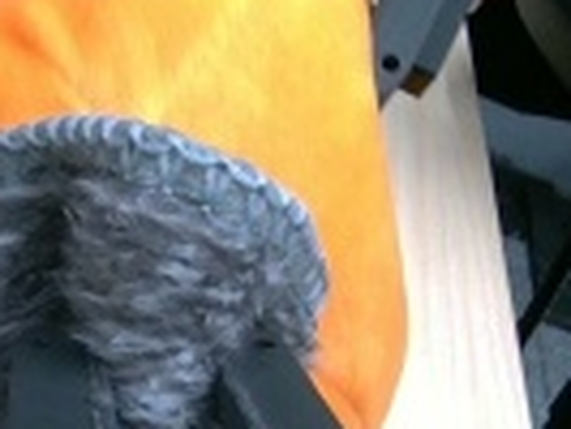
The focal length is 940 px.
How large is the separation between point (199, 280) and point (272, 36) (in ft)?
0.158

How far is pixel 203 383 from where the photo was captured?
96mm

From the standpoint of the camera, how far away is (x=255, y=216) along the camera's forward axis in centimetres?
9.7

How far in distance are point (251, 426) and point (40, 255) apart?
0.033 m

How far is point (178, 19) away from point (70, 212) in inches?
1.60

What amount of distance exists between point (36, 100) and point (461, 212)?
9.44 inches

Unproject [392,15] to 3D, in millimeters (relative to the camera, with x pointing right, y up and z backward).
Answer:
(16, 31, -162)

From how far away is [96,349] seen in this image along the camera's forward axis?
9.6cm

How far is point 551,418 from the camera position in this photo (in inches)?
22.31

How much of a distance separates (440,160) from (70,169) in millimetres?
272

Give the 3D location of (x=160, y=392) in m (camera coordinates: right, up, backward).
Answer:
(-0.013, -0.018, -0.095)

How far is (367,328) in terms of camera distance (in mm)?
139

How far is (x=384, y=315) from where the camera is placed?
146 mm

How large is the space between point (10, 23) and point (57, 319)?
0.154 feet

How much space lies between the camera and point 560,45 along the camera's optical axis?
364mm

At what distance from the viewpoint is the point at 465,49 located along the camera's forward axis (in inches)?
16.52

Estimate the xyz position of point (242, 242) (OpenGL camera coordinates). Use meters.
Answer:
(-0.005, -0.003, -0.097)

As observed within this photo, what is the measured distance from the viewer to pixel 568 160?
165.1 centimetres
